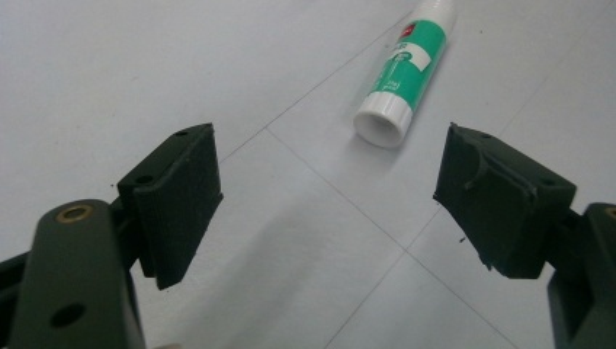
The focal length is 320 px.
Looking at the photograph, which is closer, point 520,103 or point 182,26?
point 520,103

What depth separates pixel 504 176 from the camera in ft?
0.249

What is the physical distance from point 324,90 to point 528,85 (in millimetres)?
118

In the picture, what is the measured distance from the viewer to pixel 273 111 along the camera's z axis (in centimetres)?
17.3

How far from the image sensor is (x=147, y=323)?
0.414ft

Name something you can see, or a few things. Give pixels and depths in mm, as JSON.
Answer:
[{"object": "glue stick", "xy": [401, 79], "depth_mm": 150}]

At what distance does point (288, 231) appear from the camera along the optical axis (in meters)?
0.144

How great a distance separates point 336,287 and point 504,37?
188mm

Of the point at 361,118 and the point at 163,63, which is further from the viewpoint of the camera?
the point at 163,63

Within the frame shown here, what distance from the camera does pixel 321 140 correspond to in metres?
0.165

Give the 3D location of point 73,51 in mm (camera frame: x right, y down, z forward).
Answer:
(-144, -75, 191)

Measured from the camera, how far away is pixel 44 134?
6.48 inches

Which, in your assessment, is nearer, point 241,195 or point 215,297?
point 215,297

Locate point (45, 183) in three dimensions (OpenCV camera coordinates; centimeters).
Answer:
(-12.8, 0.4, 15.2)

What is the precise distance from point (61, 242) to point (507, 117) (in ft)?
0.647

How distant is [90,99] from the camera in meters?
0.175

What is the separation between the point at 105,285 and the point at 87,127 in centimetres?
14.7

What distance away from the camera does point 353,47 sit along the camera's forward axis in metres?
0.194
